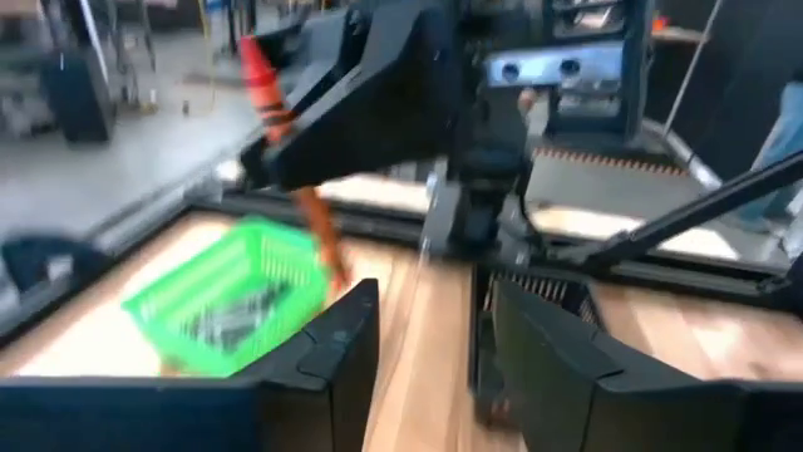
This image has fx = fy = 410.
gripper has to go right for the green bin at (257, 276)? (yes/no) no
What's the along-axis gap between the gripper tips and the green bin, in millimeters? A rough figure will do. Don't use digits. two hundred eighty-five millimetres
